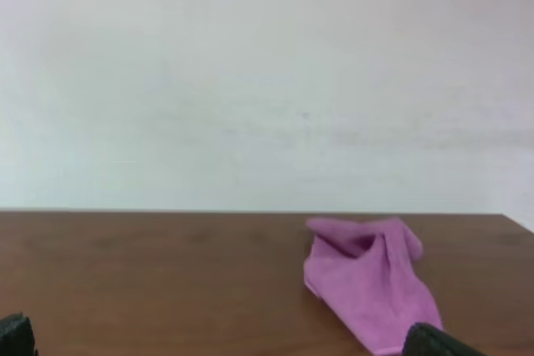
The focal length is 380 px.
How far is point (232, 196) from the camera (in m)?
0.661
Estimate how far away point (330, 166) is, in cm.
64.1
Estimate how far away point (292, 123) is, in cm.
61.3
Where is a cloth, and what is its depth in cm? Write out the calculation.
Location: (362, 277)
Edge pixels: (318, 295), (412, 271)
Span in the image = √((412 - 318)² + (295 - 271)²) = 97 px
Actual span ≈ 10.3 cm
Depth = focal length × actual span / span in the image = 380 × 10.3 / 97 = 40.4 cm
